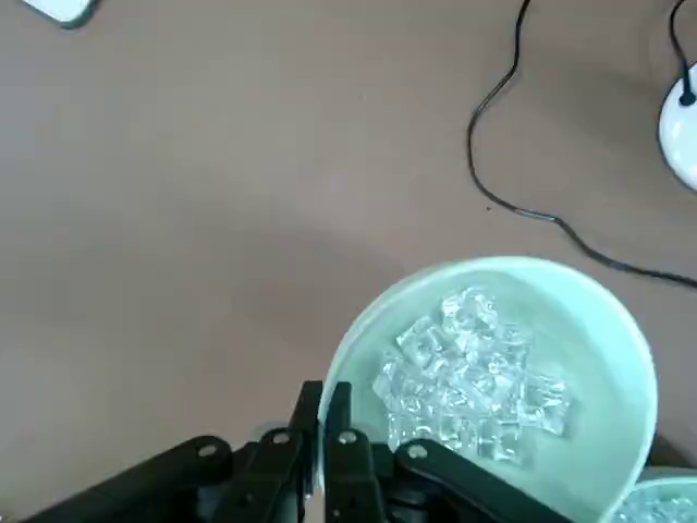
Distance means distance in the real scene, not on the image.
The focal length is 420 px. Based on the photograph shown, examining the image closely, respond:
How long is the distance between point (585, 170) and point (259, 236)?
1.071 ft

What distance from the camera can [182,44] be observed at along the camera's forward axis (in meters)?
0.522

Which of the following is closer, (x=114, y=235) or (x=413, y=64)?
(x=413, y=64)

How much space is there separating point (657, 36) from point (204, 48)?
47.4 cm

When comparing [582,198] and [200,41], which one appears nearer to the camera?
[582,198]

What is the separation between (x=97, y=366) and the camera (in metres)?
0.512

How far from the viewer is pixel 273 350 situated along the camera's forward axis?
446mm

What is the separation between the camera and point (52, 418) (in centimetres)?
52.4

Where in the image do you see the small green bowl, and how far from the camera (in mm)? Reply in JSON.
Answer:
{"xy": [610, 359], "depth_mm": 171}

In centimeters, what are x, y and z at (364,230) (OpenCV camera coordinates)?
(1.4, -3.8, 43.1)

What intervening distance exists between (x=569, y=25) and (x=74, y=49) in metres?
0.616

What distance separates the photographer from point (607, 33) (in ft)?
1.251

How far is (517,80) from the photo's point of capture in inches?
15.77

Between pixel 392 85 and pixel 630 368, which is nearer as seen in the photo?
pixel 630 368

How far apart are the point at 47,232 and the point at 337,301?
1.369ft

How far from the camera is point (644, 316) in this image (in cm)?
35.2

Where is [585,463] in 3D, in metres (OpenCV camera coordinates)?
(0.099, 0.083, 0.177)

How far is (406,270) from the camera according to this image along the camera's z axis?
41.4cm
